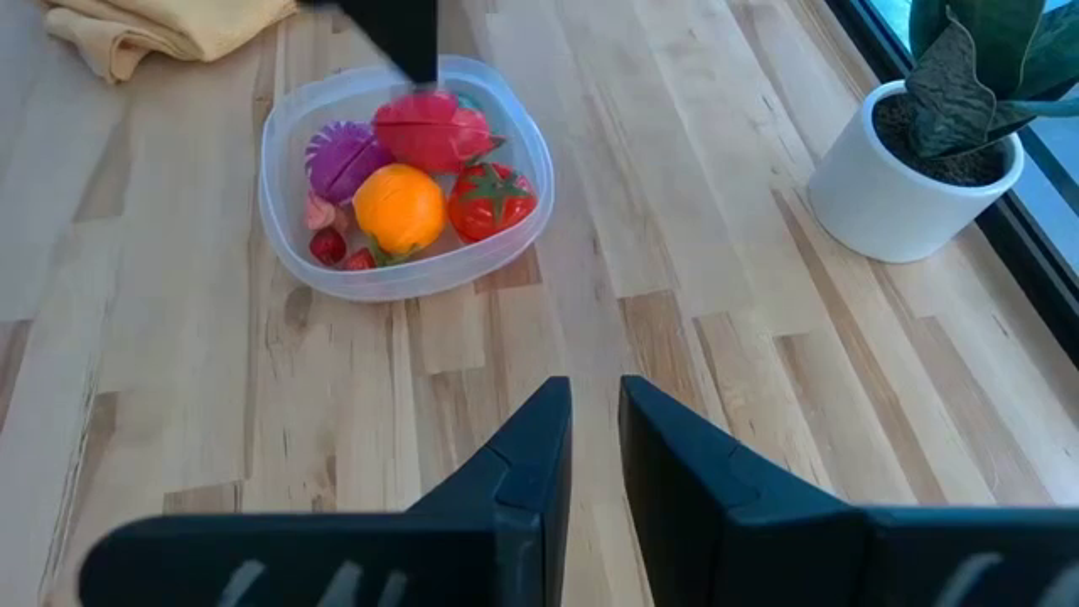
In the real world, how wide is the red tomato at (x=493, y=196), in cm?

Just about 5.3 centimetres.

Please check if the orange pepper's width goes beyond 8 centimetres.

no

